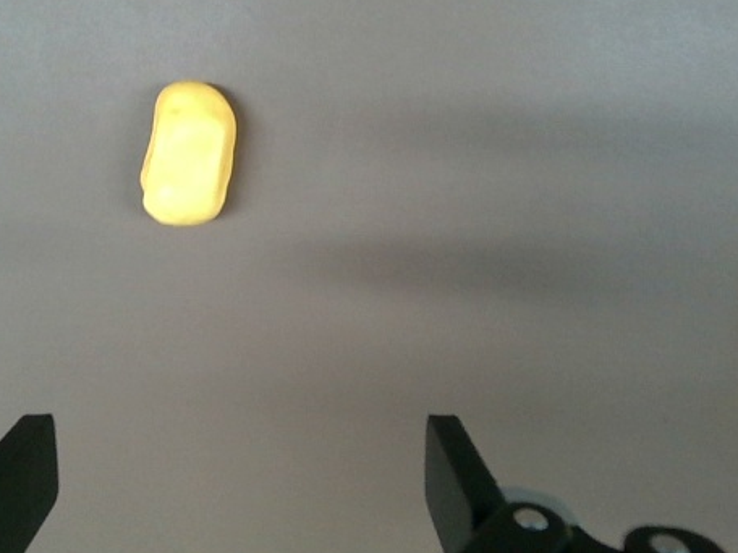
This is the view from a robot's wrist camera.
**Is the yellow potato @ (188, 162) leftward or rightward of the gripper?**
left

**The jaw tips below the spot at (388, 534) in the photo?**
no

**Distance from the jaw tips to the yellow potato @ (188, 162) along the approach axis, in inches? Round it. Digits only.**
9

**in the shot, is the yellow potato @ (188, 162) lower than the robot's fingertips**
no

